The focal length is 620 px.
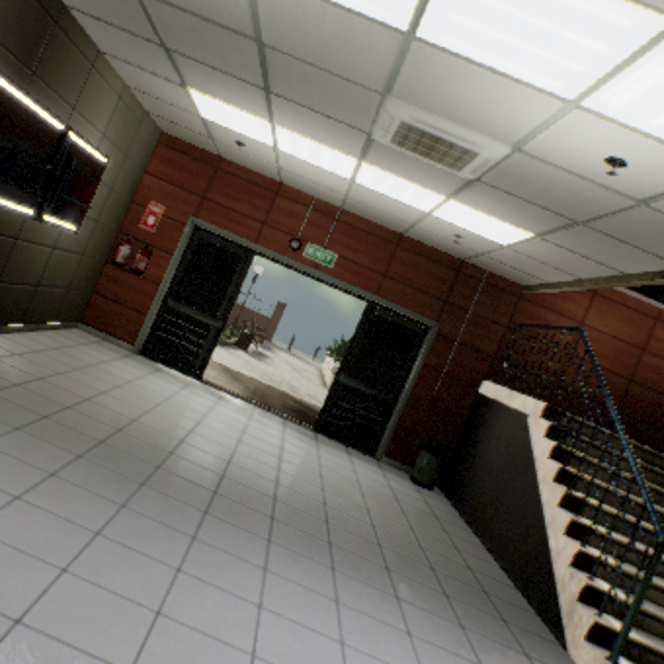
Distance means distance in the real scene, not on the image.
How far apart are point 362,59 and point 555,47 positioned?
138cm

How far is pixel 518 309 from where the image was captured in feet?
31.8

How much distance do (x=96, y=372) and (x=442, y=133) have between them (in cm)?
480

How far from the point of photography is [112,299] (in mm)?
9351

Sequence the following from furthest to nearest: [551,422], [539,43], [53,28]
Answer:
[551,422], [53,28], [539,43]

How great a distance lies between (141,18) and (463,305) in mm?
6301

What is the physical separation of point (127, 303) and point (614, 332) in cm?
739

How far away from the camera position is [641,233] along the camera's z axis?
17.2 ft

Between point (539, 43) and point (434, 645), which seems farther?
point (434, 645)

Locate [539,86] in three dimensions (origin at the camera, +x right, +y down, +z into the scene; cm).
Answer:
(115, -138, 352)

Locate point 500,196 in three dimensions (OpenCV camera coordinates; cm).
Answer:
(151, -125, 576)

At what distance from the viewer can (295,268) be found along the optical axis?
971 centimetres

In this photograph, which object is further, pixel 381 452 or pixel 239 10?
pixel 381 452

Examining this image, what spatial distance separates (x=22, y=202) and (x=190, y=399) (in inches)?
126

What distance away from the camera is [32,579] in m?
2.83

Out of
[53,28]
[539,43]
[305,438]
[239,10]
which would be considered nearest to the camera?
[539,43]

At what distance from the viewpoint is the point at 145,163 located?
30.2 ft

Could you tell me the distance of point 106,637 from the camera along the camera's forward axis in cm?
268

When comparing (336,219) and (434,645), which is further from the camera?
(336,219)

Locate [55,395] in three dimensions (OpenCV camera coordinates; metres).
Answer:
(-2.56, 0.57, 5.61)

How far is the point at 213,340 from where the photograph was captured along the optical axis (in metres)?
9.70

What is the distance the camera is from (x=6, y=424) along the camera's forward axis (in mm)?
4424

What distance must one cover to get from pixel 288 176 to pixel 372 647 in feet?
21.4
